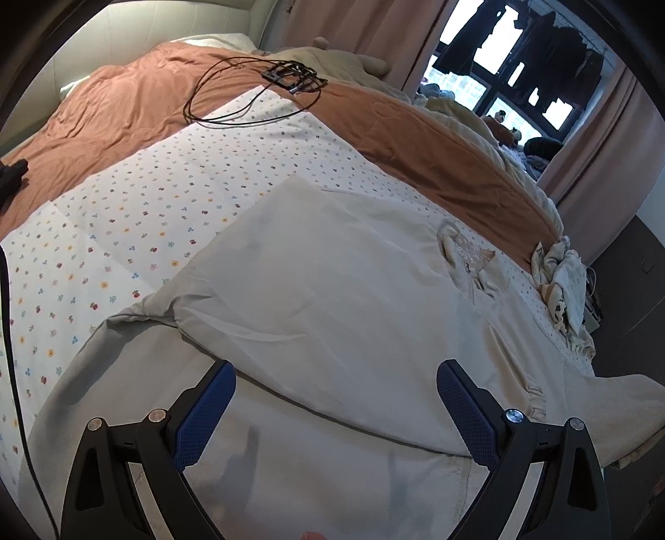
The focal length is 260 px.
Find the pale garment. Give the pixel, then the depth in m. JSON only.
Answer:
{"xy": [332, 299], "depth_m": 0.243}

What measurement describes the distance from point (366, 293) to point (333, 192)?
0.192 metres

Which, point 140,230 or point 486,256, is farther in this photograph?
point 486,256

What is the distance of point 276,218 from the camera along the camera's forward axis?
0.284m

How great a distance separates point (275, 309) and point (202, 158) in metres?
0.304

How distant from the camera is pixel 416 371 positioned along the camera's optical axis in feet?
0.734

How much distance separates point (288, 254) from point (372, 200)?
20.3 centimetres

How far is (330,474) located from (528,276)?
65.1 centimetres

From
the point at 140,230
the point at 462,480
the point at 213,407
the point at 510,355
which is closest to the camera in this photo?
the point at 213,407

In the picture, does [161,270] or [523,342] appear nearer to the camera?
[161,270]

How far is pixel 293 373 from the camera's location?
181 mm

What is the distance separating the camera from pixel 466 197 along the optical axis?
55.5 centimetres

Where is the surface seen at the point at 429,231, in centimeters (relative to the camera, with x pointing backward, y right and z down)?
(-39.2, 15.8, -9.4)

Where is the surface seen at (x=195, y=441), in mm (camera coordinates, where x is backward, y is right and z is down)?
(-66, -48, 52)

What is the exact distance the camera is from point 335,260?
0.911 ft

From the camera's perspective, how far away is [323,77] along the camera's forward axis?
0.514m

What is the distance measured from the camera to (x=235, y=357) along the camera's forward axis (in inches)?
6.63

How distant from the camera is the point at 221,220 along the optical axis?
26.2 centimetres
